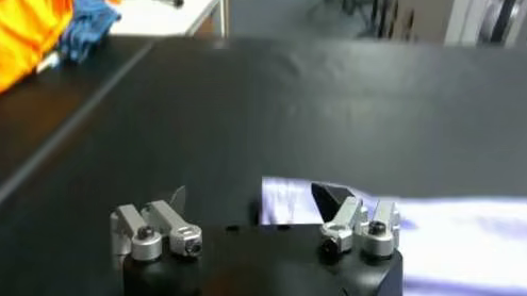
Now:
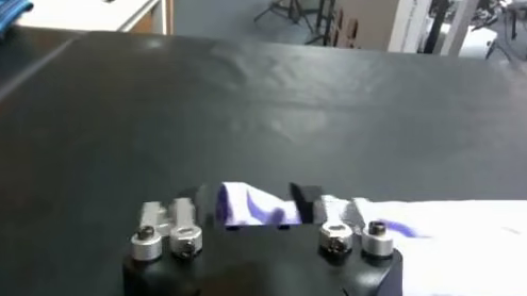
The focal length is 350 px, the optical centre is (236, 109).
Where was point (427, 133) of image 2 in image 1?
[464, 118]
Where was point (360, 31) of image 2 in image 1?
[416, 21]
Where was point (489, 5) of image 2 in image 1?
out of view
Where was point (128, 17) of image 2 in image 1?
[193, 21]
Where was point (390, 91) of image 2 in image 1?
[433, 81]
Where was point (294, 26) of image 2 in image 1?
[348, 18]
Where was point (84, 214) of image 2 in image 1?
[182, 176]
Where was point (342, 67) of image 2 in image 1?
[391, 61]
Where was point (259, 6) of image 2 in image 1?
[312, 0]
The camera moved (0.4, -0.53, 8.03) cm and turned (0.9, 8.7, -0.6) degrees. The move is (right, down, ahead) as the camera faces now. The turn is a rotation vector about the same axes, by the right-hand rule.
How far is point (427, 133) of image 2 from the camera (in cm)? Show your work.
In image 1: (464, 118)
Lens distortion: small
With the camera's turn undone = (464, 118) rotated by (-0.9, -8.7, 0.6) degrees = (395, 125)
Parallax in x = 395 - 427 = -32 px
Pixels from centre = 395 - 236 = 159 px
Depth = (focal length × move right - pixels from centre × move ahead) / parallax = (350 × 0.4 - 159 × 8.03) / (-32) = (140 - 1276.77) / (-32) = -1136.77 / (-32) = 35.5 cm
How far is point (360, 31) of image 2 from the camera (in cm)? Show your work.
In image 1: (416, 21)
Lens distortion: small
With the camera's turn undone = (416, 21) rotated by (-0.9, -8.7, 0.6) degrees = (354, 34)
Parallax in x = 354 - 360 = -6 px, too small to triangulate
Estimated depth ≈ 154.2 cm
